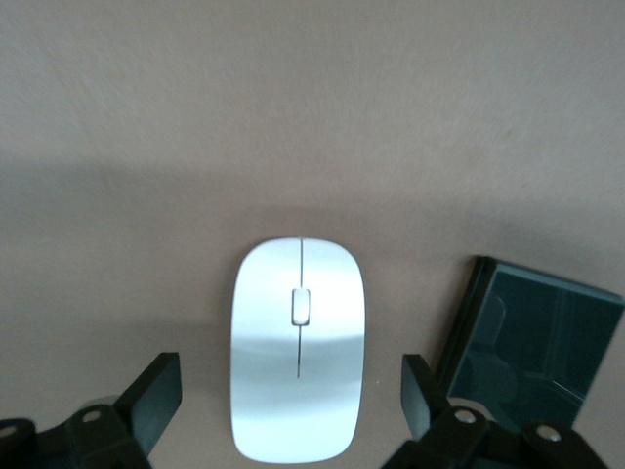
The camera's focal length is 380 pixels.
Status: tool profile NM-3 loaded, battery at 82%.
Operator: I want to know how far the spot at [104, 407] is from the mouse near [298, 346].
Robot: around 69 mm
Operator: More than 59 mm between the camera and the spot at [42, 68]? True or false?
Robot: true
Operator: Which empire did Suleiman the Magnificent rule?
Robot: The Ottoman Empire
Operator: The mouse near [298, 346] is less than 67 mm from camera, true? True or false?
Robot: false
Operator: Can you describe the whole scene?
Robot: A white computer mouse with a scroll wheel lies on a plain greyish-beige surface. To its right is a dark, glossy rectangular object set at an angle. Two black gripper fingers reach in from the bottom corners.
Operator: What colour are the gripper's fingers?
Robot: Black
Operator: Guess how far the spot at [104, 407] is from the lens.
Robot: around 114 mm
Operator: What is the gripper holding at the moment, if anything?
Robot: It isn't holding anything
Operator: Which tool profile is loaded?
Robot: NM-3
